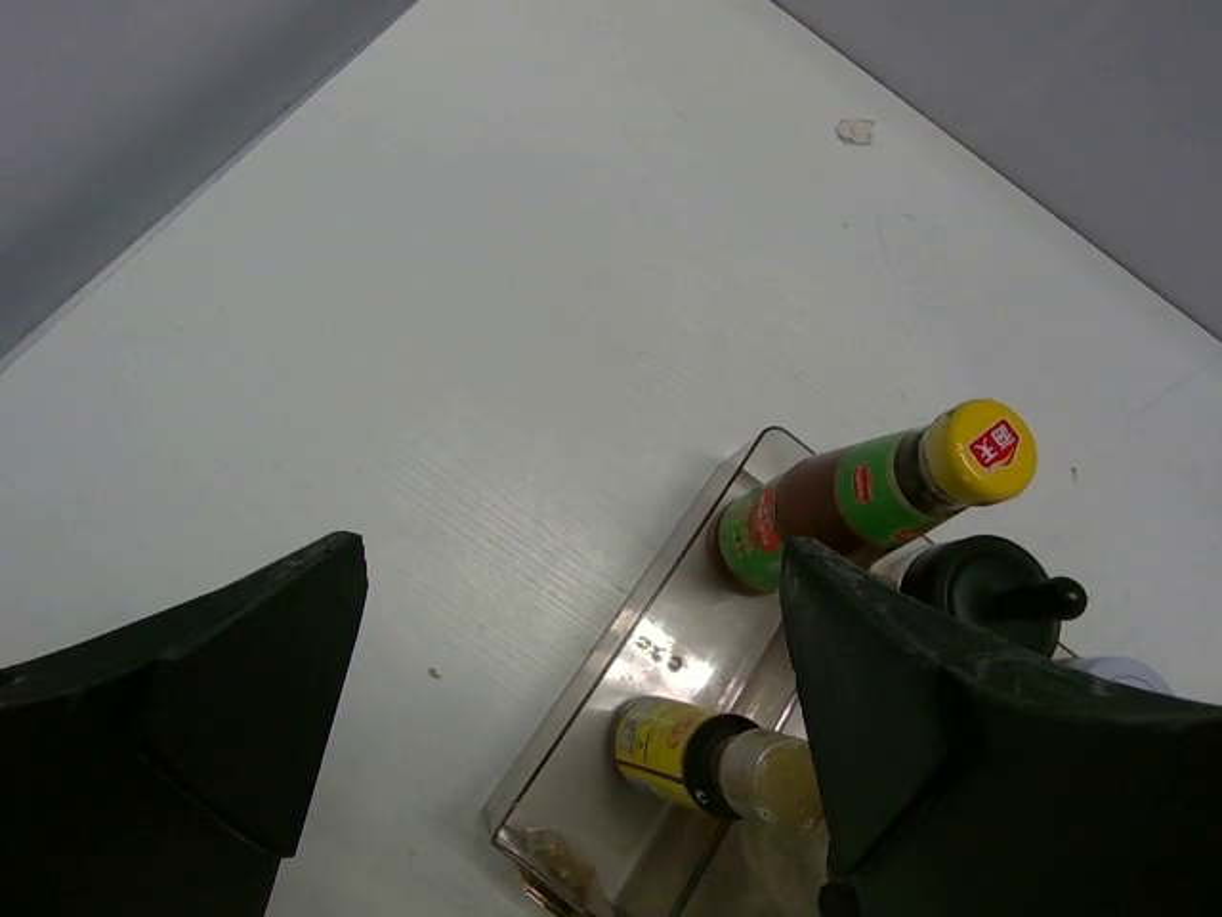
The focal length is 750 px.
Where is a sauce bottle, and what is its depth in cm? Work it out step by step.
Location: (863, 497)
Edge pixels: (854, 445), (891, 548)
Span in pixels = √((891 − 854)² + (548 − 445)²) = 109 px
Physical span ≈ 4.0 cm
Depth = focal length × physical span ÷ span in pixels = 750 × 4.0 ÷ 109 = 27.5 cm
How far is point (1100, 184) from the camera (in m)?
0.49
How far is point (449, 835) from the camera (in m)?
0.34
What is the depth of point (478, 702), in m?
0.36
